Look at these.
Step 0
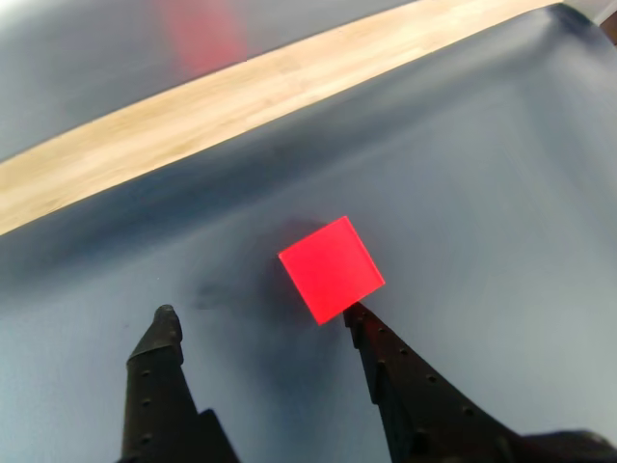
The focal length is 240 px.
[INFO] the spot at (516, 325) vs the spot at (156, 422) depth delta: 2.8 inches.
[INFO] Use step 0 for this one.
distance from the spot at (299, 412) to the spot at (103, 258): 5.1 inches.
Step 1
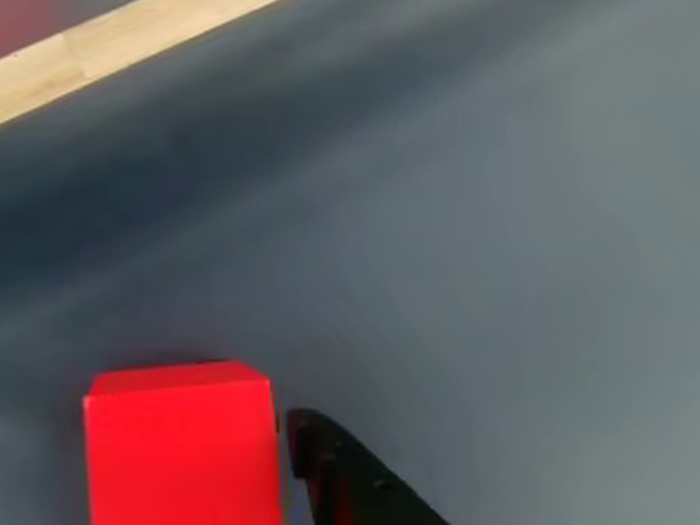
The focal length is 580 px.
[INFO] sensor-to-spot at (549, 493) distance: 6.1 inches.
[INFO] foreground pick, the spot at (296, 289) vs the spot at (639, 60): The spot at (296, 289).
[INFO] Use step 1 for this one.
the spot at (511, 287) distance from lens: 6.1 inches.
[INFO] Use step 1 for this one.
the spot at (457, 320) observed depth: 5.9 inches.
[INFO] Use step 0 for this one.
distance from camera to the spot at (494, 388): 5.1 inches.
